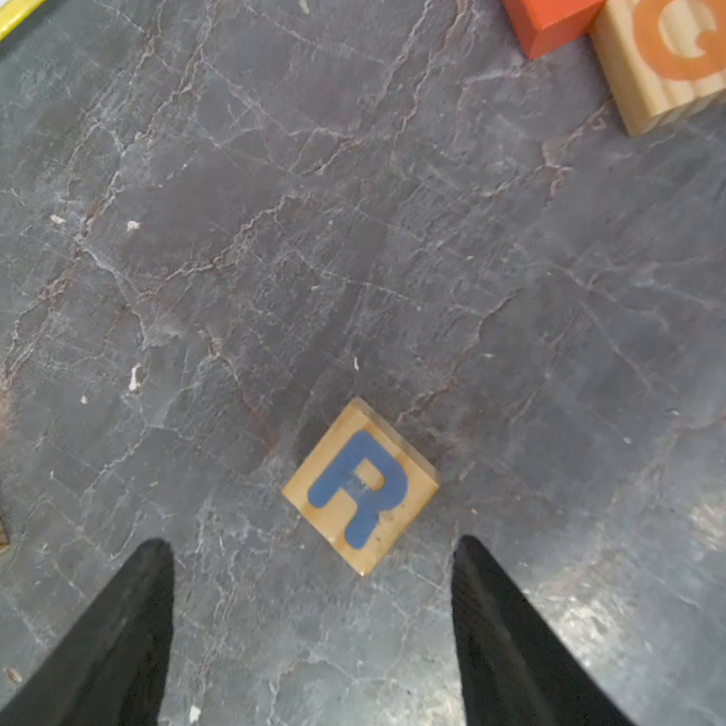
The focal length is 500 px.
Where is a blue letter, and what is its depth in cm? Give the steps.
Pixel: (362, 448)
Edges: (331, 464), (384, 511)
Size in pixels = sqrt((384 - 331)**2 + (511 - 464)**2) = 71 px
Real size ~ 1.7 cm
Distance from the camera = focal length * real size / size in pixels = 500 * 1.7 / 71 = 12.0 cm
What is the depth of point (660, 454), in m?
0.13
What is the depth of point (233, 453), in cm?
15.4
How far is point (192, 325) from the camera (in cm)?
16.0
